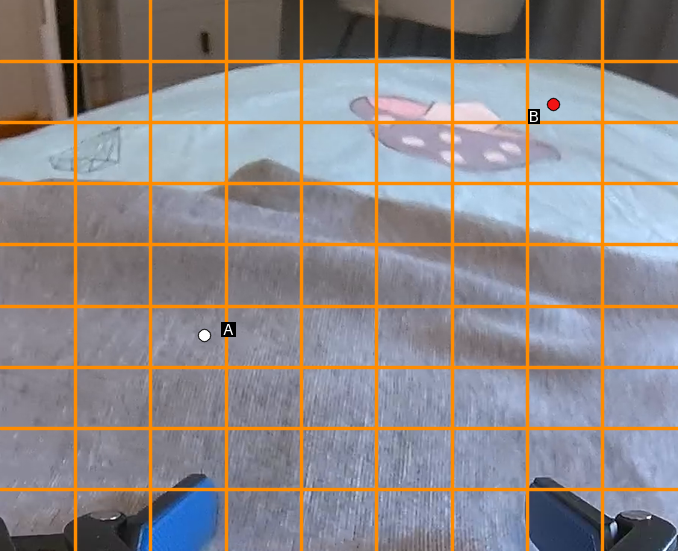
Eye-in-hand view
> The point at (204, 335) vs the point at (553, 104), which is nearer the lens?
The point at (204, 335) is closer.
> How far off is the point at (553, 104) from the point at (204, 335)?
Straight line: 0.425 metres.
